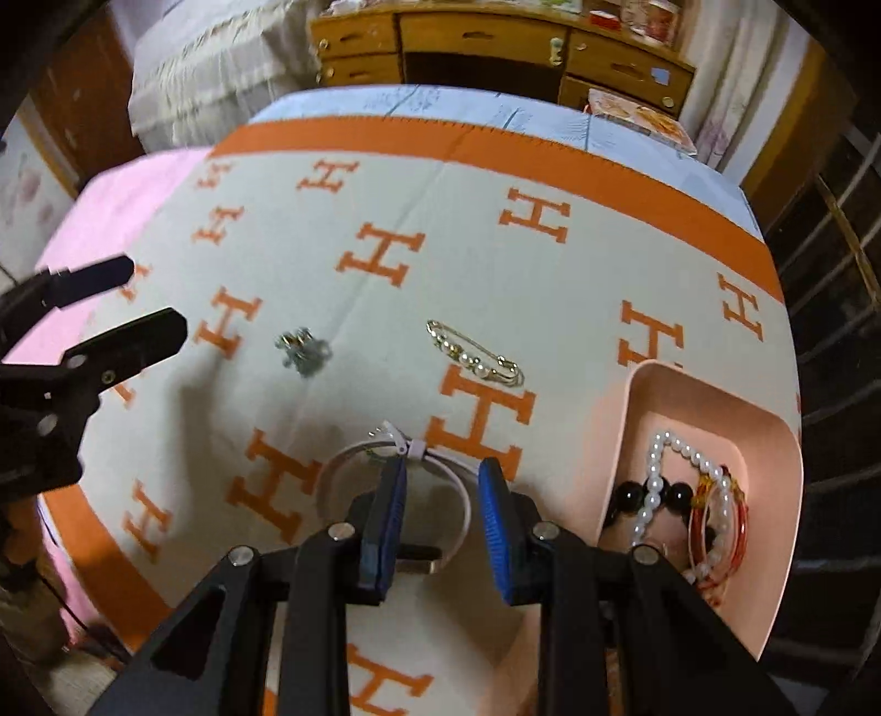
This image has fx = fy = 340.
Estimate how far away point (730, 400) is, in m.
0.112
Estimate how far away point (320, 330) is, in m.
0.179
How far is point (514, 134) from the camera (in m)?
0.248
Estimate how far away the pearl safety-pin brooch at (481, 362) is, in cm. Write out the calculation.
Physical span ≈ 5.5 cm
Endpoints: (428, 332), (522, 385)
Span in the image = √((522 - 428)² + (385 - 332)²) = 108 px
Distance from the camera = focal length × physical span / span in the image = 340 × 5.5 / 108 = 17.3 cm
